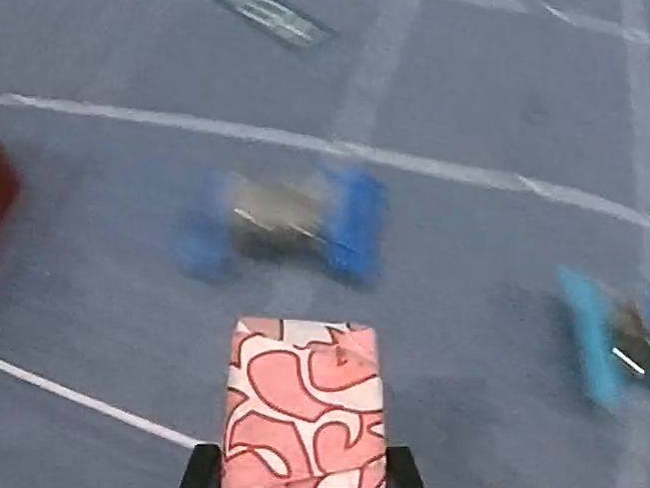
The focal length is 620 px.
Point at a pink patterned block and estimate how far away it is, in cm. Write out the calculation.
Location: (301, 449)
Edges: (223, 440), (385, 448)
Size in the image = √((385 − 223)² + (448 − 440)²) = 162 px
Real size ≈ 3.0 cm
Distance from the camera = focal length × real size / size in the image = 620 × 3.0 / 162 = 11.5 cm
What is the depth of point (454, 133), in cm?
23.3
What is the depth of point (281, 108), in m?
0.25
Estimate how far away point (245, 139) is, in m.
0.24
